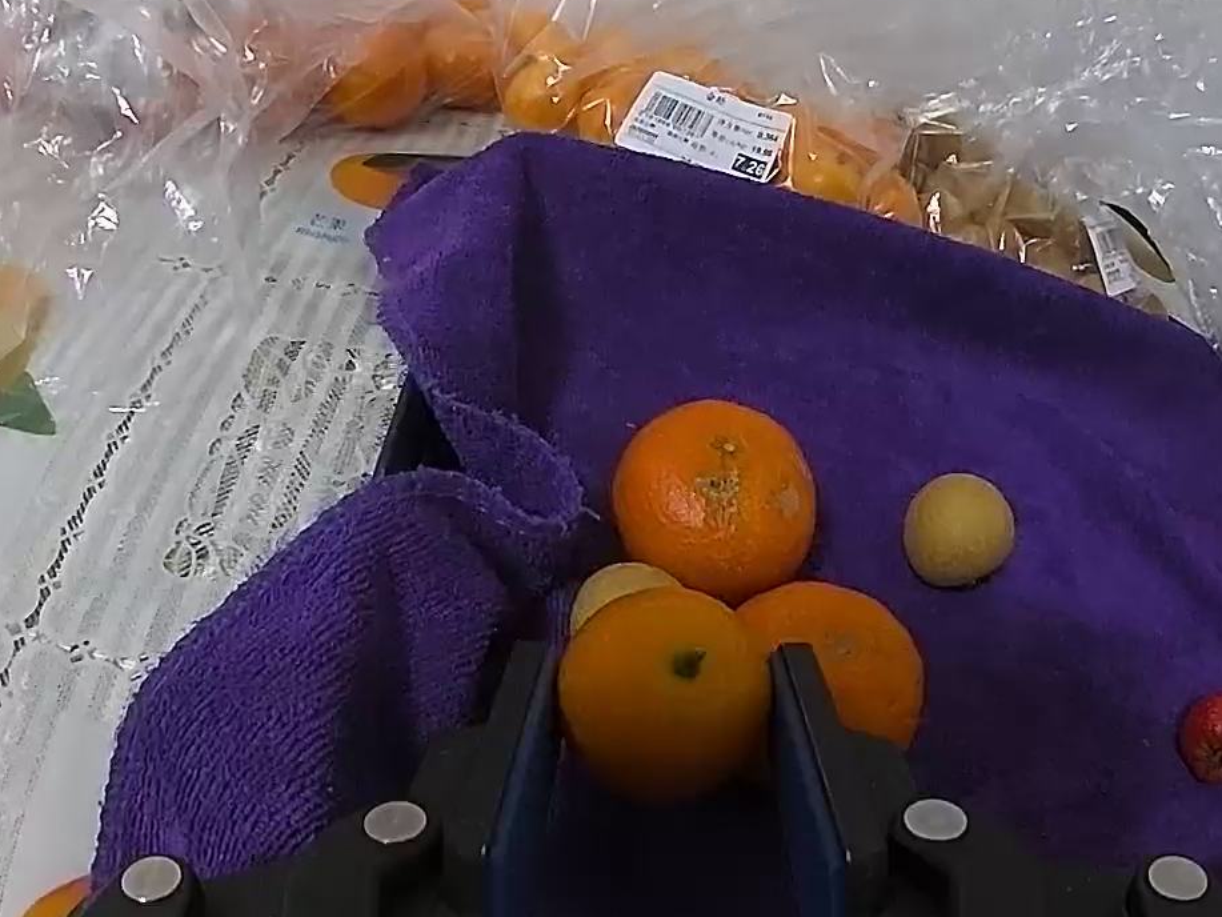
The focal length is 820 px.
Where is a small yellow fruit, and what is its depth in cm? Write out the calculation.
Location: (958, 521)
Opposite edges: (959, 473), (959, 585)
Apparent span = 585 - 473 = 112 px
Actual span: about 2.6 cm
Depth = focal length * actual span / apparent span = 820 * 2.6 / 112 = 19.0 cm
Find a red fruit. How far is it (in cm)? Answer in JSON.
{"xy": [1218, 739], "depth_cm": 15.7}
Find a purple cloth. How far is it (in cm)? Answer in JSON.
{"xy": [567, 287], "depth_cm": 21.6}
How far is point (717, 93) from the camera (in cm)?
28.5
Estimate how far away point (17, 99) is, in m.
0.165
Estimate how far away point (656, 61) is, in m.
0.290
